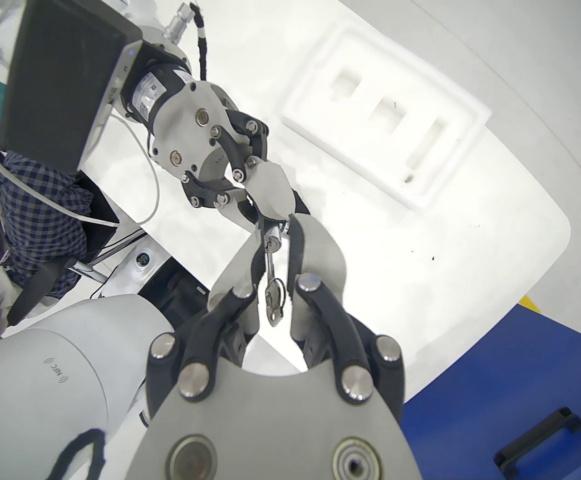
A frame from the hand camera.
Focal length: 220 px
<question>How wide is the white foam tray from the gripper's point of view (inches)? A rough figure will do.</question>
<answer>About 8 in</answer>
<question>What length does the white foam tray have (inches)? A rough figure will do.</question>
<answer>About 12 in</answer>
<question>How far does the white foam tray lie from the point of view of this shot (inches)? A rough figure will do.</question>
<answer>About 14 in</answer>
